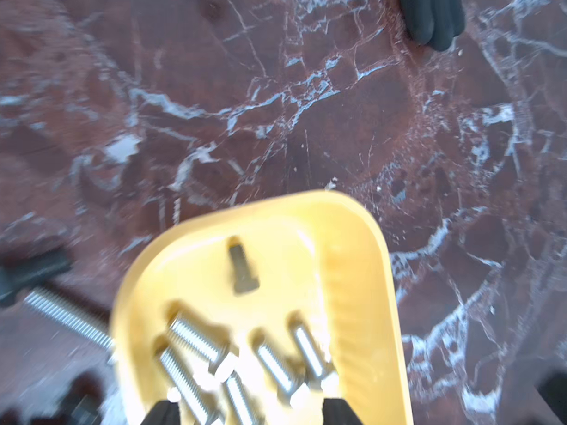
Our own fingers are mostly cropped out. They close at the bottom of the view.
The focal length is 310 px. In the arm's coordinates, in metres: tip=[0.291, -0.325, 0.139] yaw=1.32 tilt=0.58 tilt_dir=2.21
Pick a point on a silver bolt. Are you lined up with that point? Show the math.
Silver bolt: at (185, 330)
Spot straight below the gripper: (183, 318)
Gap right in the image: about 0.002 m
Gap up in the image: about -0.007 m
Image right, in the arm's axes = (cos(yaw), sin(yaw)) = (cos(1.32), sin(1.32)) = (0.248, 0.969)
Image up, in the arm's axes = (-sin(yaw), cos(yaw)) = (-0.969, 0.248)
Move = gap right * image right + gap up * image up = 0.002 * (0.248, 0.969) + (-0.007) * (-0.969, 0.248) = (0.007, 0.000) m
Goal = tip + move = (0.291, -0.325) + (0.007, 0.000) = (0.298, -0.325) m
Distance to move = sqrt(0.007^2 + 0.000^2) = 0.007 m
Lined up (within 0.02 m)? 0.007 < 0.02, so yes
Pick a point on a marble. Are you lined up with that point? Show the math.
Marble: at (38, 107)
Spot straight below the gripper: (183, 318)
Gap right in the image: about -0.080 m
Gap up in the image: about 0.121 m
Image right, in the arm's axes = (cos(yaw), sin(yaw)) = (cos(1.32), sin(1.32)) = (0.248, 0.969)
Image up, in the arm's axes = (-sin(yaw), cos(yaw)) = (-0.969, 0.248)
Move = gap right * image right + gap up * image up = -0.080 * (0.248, 0.969) + 0.121 * (-0.969, 0.248) = (-0.137, -0.048) m
Goal = tip + move = (0.291, -0.325) + (-0.137, -0.048) = (0.154, -0.373) m
Distance to move = sqrt((-0.137)^2 + (-0.048)^2) = 0.145 m
Lined up (within 0.02 m)? 0.145 >= 0.02, so no
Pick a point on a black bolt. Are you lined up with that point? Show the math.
Black bolt: at (10, 278)
Spot straight below the gripper: (183, 318)
Gap right in the image: about -0.090 m
Gap up in the image: about 0.031 m
Image right, in the arm's axes = (cos(yaw), sin(yaw)) = (cos(1.32), sin(1.32)) = (0.248, 0.969)
Image up, in the arm's axes = (-sin(yaw), cos(yaw)) = (-0.969, 0.248)
Move = gap right * image right + gap up * image up = -0.090 * (0.248, 0.969) + 0.031 * (-0.969, 0.248) = (-0.052, -0.080) m
Goal = tip + move = (0.291, -0.325) + (-0.052, -0.080) = (0.239, -0.405) m
Distance to move = sqrt((-0.052)^2 + (-0.080)^2) = 0.095 m
Lined up (within 0.02 m)? 0.095 >= 0.02, so no
